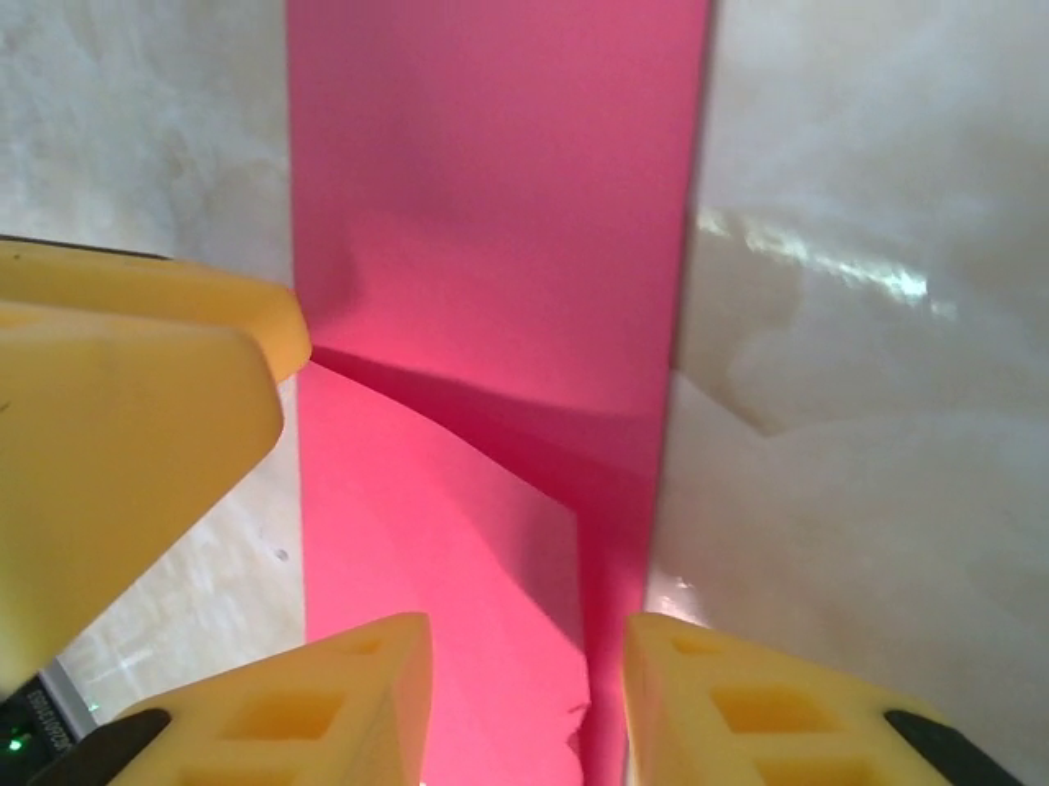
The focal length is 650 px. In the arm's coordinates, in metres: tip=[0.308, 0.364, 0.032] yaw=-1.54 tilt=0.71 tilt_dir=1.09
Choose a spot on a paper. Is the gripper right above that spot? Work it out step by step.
Paper: at (494, 151)
Going straight down, the gripper lands at: (605, 591)
Offset right in the image ~ -0.021 m
Offset up in the image ~ 0.076 m
Image right, in the arm's axes = (cos(yaw), sin(yaw)) = (cos(-1.54), sin(-1.54)) = (0.031, -1.000)
Image up, in the arm's axes = (-sin(yaw), cos(yaw)) = (1.000, 0.031)
Move = offset right * image right + offset up * image up = -0.021 * (0.031, -1.000) + 0.076 * (1.000, 0.031) = (0.075, 0.023) m
Goal = tip + move = (0.308, 0.364) + (0.075, 0.023) = (0.383, 0.387) m
Length of the move = sqrt(0.075**2 + 0.023**2) = 0.078 m
Lined up (within 0.02 m)? 0.078 >= 0.02, so no
